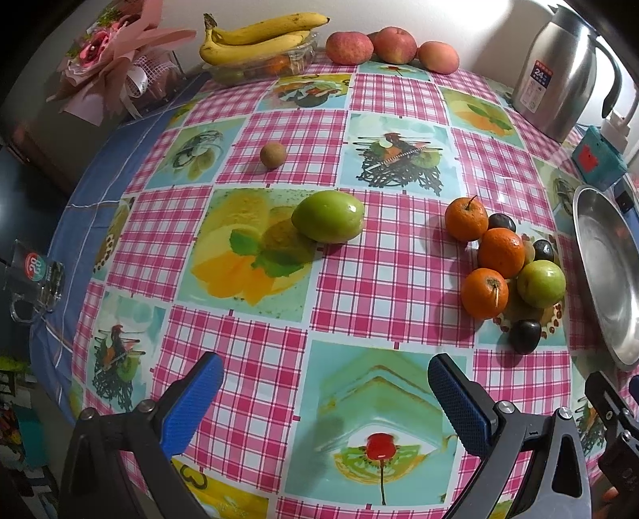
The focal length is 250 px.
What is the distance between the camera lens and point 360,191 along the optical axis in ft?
0.681

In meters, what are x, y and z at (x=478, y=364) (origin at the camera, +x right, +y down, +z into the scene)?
(0.116, 0.074, 0.140)

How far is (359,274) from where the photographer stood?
0.178 m

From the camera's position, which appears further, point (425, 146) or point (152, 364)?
point (425, 146)

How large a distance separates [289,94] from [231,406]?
0.359 m

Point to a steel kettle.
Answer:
(556, 67)

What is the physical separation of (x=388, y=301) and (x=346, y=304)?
3.0 centimetres

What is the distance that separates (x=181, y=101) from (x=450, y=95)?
0.461 metres

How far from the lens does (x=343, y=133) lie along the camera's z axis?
0.241 metres

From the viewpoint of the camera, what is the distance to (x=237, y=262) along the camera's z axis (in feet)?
0.633

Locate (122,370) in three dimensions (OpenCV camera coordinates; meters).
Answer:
(-0.190, 0.100, 0.161)

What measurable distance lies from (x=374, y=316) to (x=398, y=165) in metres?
0.146

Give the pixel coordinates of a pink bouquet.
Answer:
[115,59]

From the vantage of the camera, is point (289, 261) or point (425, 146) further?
point (425, 146)

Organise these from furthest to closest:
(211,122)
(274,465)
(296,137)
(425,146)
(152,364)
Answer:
(211,122) > (296,137) > (425,146) > (152,364) > (274,465)

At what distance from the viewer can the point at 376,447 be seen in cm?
12.3

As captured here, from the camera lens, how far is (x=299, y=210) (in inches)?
6.88

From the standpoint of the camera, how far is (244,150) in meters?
0.248

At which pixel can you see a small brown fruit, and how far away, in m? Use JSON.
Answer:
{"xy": [274, 153], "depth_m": 0.212}

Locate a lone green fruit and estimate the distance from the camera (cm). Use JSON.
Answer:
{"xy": [328, 215], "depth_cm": 16.4}

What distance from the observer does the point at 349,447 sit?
125 millimetres
